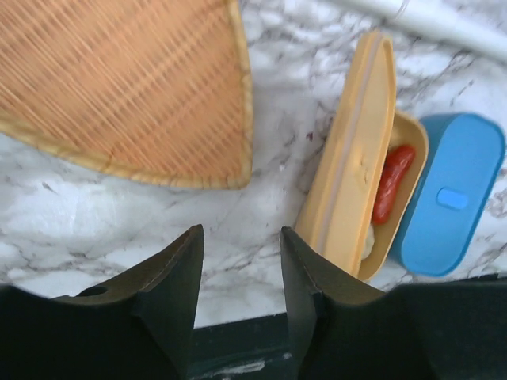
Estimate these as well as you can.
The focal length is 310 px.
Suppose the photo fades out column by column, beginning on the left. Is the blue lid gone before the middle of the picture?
no

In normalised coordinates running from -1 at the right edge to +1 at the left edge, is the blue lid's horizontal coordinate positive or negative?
negative

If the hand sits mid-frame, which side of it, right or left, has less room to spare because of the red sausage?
right

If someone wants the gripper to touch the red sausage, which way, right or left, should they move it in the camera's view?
right

